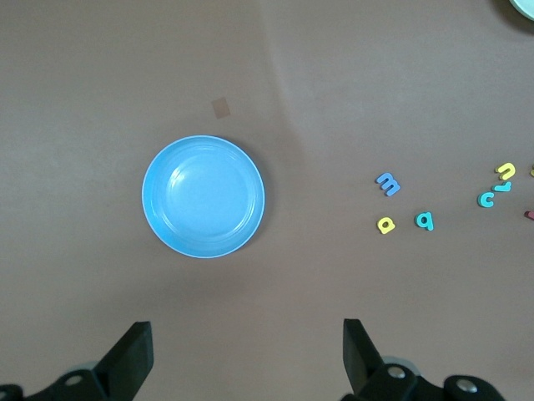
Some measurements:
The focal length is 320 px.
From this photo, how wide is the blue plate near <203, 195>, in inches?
7.7 in
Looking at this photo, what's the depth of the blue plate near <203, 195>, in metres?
0.536 m
